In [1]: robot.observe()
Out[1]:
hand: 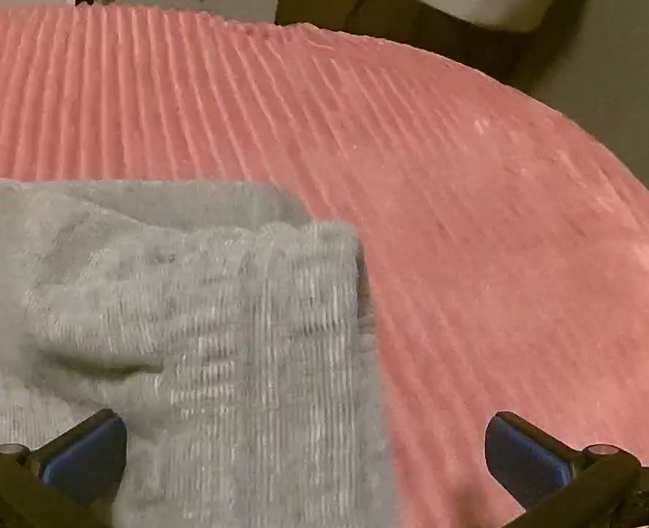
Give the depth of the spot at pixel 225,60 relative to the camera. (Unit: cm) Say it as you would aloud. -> Forty centimetres.
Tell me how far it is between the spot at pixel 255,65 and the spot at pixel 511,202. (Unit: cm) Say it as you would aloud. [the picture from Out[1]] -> Twenty-two centimetres.
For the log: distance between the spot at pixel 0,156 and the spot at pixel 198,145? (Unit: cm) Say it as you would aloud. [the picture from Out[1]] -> Thirteen centimetres.
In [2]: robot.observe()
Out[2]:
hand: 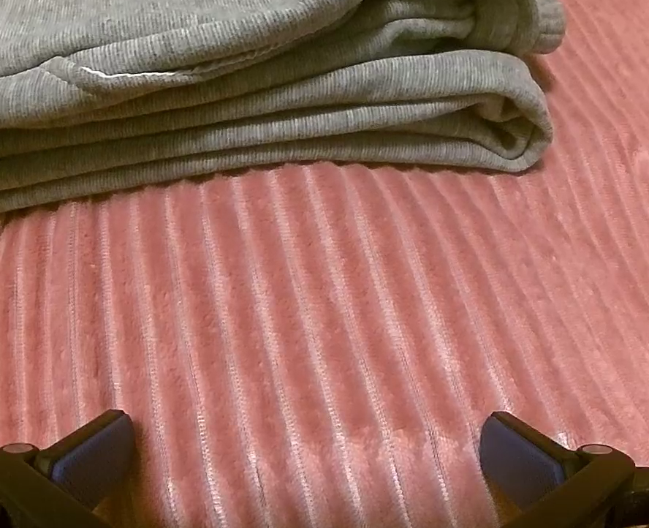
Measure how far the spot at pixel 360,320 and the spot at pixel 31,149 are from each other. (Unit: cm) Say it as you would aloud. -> Fourteen centimetres.
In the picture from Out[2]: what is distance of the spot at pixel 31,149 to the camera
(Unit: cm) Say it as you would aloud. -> Eighteen centimetres.
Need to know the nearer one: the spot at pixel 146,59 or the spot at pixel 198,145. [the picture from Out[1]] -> The spot at pixel 198,145.
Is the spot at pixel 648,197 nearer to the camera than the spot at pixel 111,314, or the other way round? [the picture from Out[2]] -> The spot at pixel 111,314.
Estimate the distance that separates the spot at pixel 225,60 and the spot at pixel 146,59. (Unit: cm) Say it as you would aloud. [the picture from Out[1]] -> Six centimetres.
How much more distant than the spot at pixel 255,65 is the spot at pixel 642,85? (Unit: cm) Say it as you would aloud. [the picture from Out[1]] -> Seventy-one centimetres.
